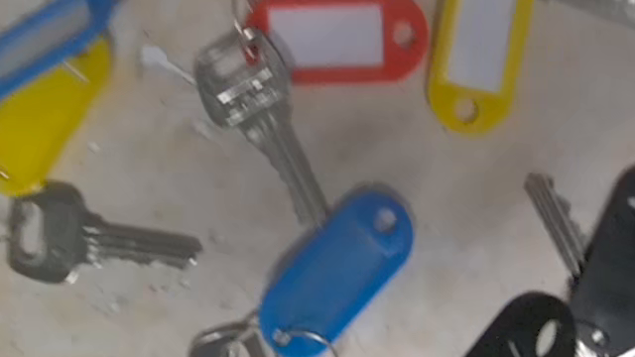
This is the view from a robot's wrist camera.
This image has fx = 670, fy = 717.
**I'm wondering whether the plastic tag at column 341, row 267 is less wide than 0.4 in. (yes/no)**
No

**Figure out the length of the plastic tag at column 341, row 267. (Unit: inches) Use a full sentence.**
The physical length of the plastic tag at column 341, row 267 comes to roughly 2.0 in.

